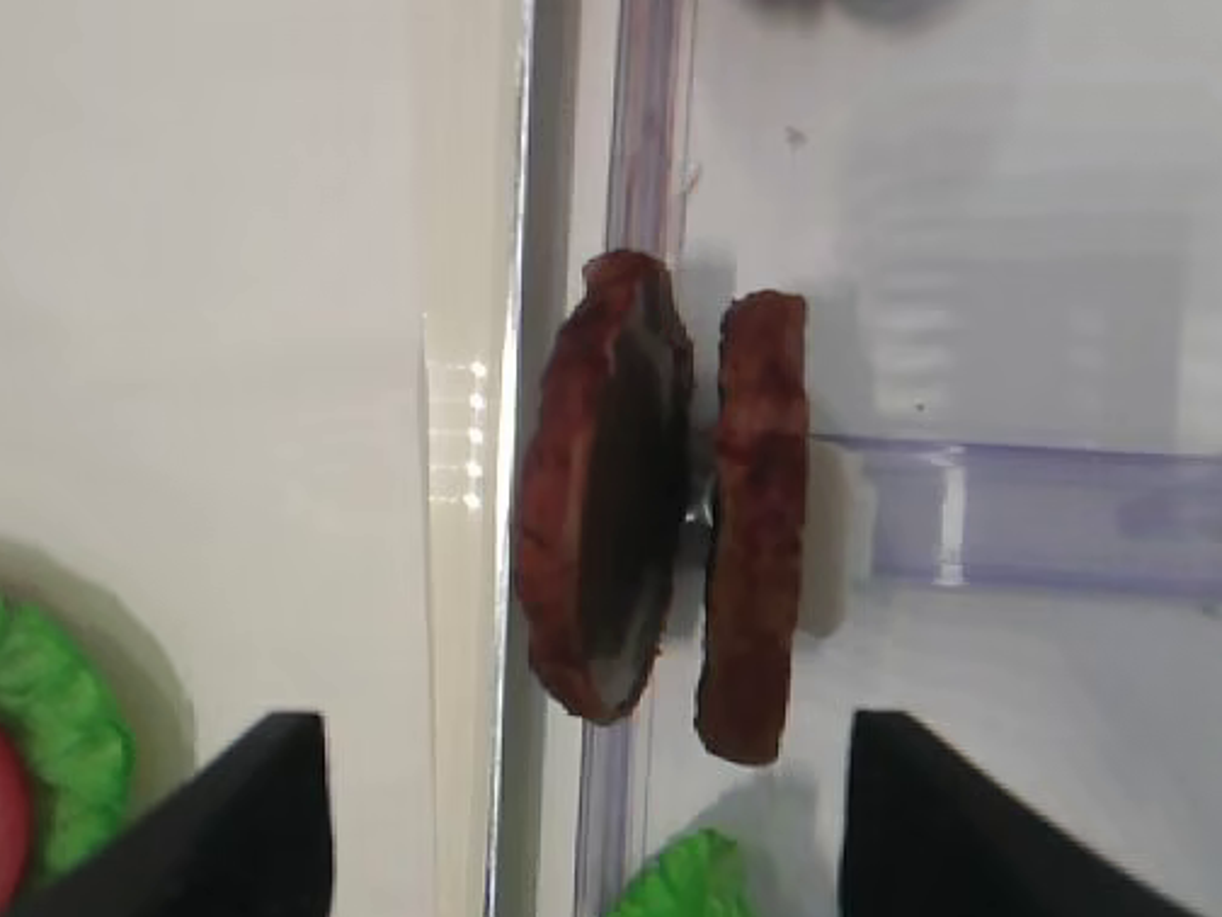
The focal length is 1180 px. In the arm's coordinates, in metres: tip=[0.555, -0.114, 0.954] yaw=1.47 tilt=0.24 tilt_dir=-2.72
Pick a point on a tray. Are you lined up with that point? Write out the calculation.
Tray: pixel (1053, 219)
Where the gripper would land: (651, 570)
Error right in the image ≈ 0.086 m
Error up in the image ≈ 0.074 m
Image right, in the arm's axes = (cos(yaw), sin(yaw)) = (cos(1.47), sin(1.47)) = (0.101, 0.995)
Image up, in the arm's axes = (-sin(yaw), cos(yaw)) = (-0.995, 0.101)
Move = error right * image right + error up * image up = 0.086 * (0.101, 0.995) + 0.074 * (-0.995, 0.101) = (-0.065, 0.093) m
Target = tip + move = (0.555, -0.114) + (-0.065, 0.093) = (0.490, -0.021) m
Length of the move = sqrt((-0.065)^2 + 0.093^2) = 0.113 m
Lined up (within 0.02 m)? 0.113 >= 0.02, so no
